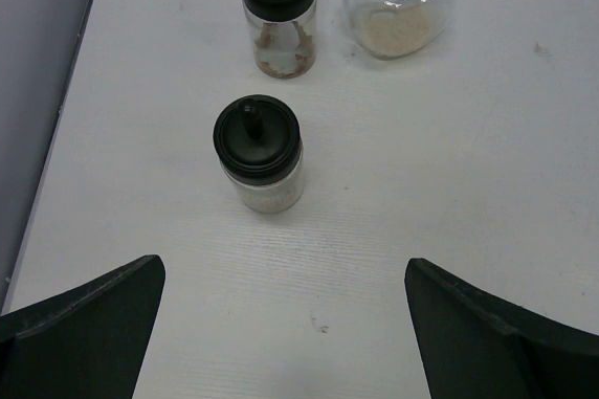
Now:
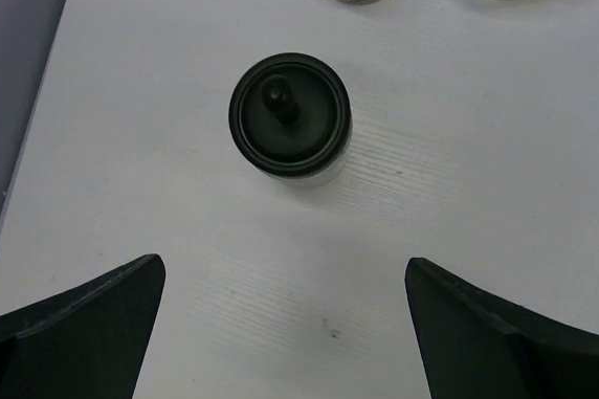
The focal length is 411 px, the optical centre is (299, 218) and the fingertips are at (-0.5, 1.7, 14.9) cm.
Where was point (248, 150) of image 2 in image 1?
[228, 160]
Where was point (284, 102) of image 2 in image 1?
[253, 113]
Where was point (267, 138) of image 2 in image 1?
[242, 150]
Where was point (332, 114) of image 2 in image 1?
[286, 131]
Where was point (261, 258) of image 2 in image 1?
[248, 277]
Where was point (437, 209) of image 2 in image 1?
[382, 211]
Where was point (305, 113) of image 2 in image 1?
[267, 130]
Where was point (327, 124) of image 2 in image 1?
[284, 137]
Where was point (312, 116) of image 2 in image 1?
[272, 133]
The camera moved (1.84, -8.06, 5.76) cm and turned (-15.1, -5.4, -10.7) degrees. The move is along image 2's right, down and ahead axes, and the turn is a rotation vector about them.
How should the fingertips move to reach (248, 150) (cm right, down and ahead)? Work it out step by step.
Match in image 1: (228, 160)
Lens distortion: small
With the camera's turn undone = (228, 160) rotated by (15.1, 5.4, 10.7) degrees = (287, 35)
Shift in y = 35 − 150 = -115 px
Pixels from centre = 35 − 218 = -183 px
Depth = (focal length × move down − pixels from centre × move ahead) ÷ shift = (411 × (-8.06) − (-183) × 5.76) ÷ (-115) = (-3312.66 − (-1054.08)) ÷ (-115) = -2258.58 ÷ (-115) = 19.6 cm
Right of the camera = (x − centre x) × depth ÷ focal length = (248 − 299) × 19.6 ÷ 411 = -2.4 cm
Down from the camera = (y − centre y) × depth ÷ focal length = (150 − 218) × 19.6 ÷ 411 = -3.2 cm
Offset = (right, down, depth) − fingertips = (-2.4, -3.2, 19.6) − (-0.5, 1.7, 14.9) = (-1.9, -4.9, 4.7) cm
Between the fingers? no
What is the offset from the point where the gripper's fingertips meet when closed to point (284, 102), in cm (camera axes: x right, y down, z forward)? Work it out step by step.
Match in image 1: (253, 113)
Lens distortion: small
With the camera's turn undone = (253, 113) rotated by (15.1, 5.4, 10.7) degrees = (322, -17)
Shift in y = -17 − 102 = -119 px
Pixels from centre = -17 − 218 = -235 px
Depth = (focal length × move down − pixels from centre × move ahead) ÷ shift = (411 × (-8.06) − (-235) × 5.76) ÷ (-119) = (-3312.66 − (-1353.6)) ÷ (-119) = -1959.06 ÷ (-119) = 16.5 cm
Right of the camera = (x − centre x) × depth ÷ focal length = (284 − 299) × 16.5 ÷ 411 = -0.6 cm
Down from the camera = (y − centre y) × depth ÷ focal length = (102 − 218) × 16.5 ÷ 411 = -4.7 cm
Offset = (right, down, depth) − fingertips = (-0.6, -4.7, 16.5) − (-0.5, 1.7, 14.9) = (-0.1, -6.4, 1.6) cm
Between the fingers? no
